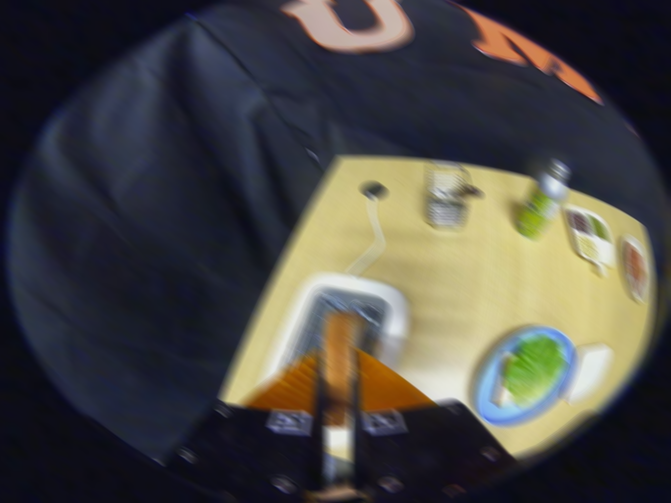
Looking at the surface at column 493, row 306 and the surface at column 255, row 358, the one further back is the surface at column 255, row 358.
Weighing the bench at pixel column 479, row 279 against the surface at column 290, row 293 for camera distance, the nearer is the bench at pixel column 479, row 279.
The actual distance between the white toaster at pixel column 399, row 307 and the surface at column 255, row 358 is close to 33.2 cm.
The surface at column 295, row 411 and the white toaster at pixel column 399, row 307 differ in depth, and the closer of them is the surface at column 295, row 411.
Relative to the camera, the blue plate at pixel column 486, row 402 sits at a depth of 21.5 cm.
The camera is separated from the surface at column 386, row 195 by 51.3 cm.
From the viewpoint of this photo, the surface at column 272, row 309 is 44.2 cm away.
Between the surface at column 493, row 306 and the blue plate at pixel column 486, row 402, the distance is 18.9 cm.
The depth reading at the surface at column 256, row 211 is 83.5 cm.
